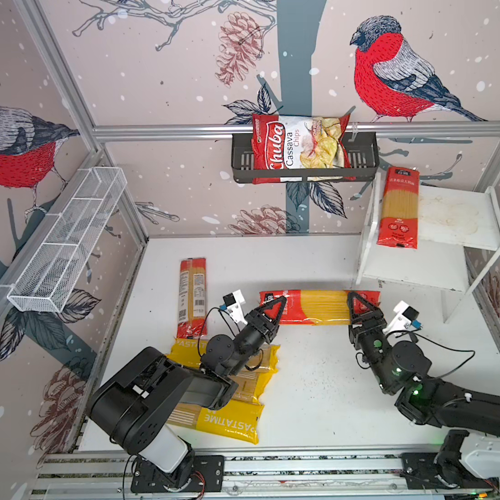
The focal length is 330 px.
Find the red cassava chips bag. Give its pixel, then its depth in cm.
(279, 141), 88.6 cm
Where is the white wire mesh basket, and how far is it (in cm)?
(47, 279), 71.8 cm
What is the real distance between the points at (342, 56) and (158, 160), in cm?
61.6
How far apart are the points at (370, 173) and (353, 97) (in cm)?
21.4
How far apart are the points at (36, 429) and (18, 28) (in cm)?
88.3
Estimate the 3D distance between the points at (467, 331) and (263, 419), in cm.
64.8
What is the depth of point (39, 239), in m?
0.729
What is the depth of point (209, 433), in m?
0.799
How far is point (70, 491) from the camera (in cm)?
73.6
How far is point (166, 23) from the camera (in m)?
0.777
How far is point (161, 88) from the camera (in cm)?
87.6
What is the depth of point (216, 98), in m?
0.908
